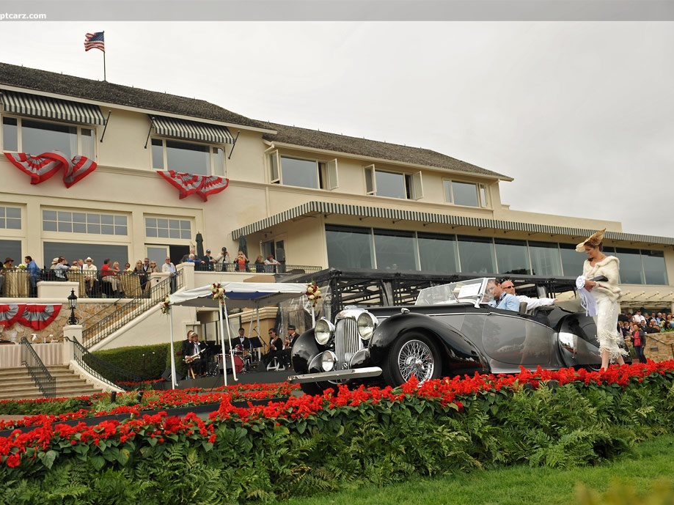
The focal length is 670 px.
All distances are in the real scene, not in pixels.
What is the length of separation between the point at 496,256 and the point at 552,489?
105ft

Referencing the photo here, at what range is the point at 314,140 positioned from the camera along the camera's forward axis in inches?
1423

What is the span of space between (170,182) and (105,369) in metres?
11.8

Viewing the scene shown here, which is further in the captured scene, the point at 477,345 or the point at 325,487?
the point at 477,345

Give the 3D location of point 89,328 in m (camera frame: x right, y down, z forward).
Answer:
(-8.26, 2.54, 22.05)

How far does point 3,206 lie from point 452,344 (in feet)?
74.7

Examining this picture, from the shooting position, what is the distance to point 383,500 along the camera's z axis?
203 inches

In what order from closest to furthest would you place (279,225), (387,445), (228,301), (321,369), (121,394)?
(387,445) < (321,369) < (121,394) < (228,301) < (279,225)

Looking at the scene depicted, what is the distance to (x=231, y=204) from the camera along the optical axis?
103 ft

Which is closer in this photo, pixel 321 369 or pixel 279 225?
pixel 321 369

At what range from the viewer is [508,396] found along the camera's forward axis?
688cm

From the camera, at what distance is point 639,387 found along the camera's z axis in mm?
7835

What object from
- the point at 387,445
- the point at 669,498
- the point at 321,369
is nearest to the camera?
the point at 669,498

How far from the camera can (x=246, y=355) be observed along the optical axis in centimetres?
1975

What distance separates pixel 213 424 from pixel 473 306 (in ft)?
16.0

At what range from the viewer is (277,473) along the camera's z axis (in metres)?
5.47

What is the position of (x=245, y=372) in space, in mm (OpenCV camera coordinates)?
(-2447, 3210, 17751)

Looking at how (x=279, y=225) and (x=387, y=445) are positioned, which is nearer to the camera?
(x=387, y=445)

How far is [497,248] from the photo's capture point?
36498 millimetres

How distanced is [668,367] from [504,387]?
2.73 m

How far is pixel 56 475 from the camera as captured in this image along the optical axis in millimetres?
4764

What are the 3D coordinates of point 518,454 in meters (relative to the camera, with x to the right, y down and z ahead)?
(1.74, 1.94, 6.42)

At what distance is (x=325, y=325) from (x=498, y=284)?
9.10ft
